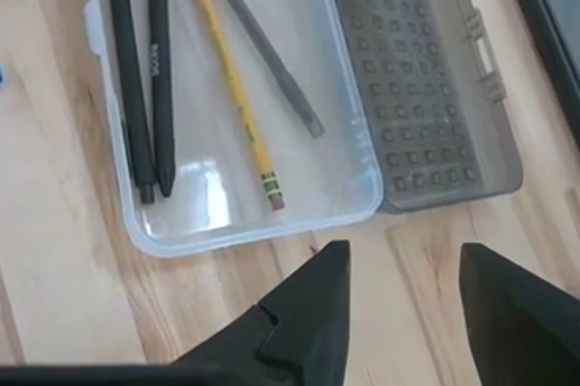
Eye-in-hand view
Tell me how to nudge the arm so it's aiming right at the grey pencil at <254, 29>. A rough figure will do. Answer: left by 7 cm and up by 3 cm
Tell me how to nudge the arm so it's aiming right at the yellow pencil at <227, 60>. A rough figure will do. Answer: left by 9 cm and up by 1 cm
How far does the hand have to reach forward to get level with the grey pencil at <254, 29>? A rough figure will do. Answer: 22 cm
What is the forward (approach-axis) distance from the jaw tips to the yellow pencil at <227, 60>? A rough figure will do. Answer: 20 cm
